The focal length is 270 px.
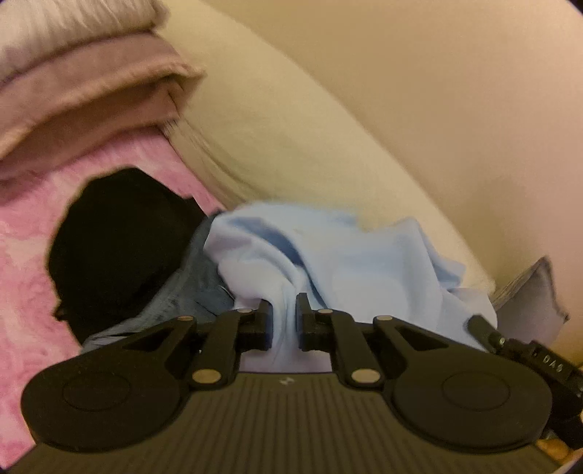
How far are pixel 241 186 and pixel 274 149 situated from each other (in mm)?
96

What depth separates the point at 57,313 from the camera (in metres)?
0.285

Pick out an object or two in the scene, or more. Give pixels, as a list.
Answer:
- pink bed cover [32, 248]
- light blue garment [328, 263]

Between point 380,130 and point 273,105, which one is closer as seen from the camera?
point 273,105

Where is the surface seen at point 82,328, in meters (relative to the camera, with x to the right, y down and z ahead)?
(-0.276, 0.117, 0.285)

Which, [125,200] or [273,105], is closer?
[125,200]

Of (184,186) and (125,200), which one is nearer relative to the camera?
(125,200)

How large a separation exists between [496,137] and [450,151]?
125 mm

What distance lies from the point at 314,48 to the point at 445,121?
35.3 cm

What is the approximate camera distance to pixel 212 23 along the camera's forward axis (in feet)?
1.656

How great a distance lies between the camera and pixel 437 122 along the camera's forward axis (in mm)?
505

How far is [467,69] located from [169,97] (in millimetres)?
646

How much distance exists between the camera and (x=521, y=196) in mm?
465

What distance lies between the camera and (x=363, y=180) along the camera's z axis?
47.9 centimetres

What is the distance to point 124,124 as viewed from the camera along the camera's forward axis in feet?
1.420

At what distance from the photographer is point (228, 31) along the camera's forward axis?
50.9 centimetres

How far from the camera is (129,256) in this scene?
1.077ft

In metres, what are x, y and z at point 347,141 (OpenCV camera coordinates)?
(0.114, -0.188, 0.489)
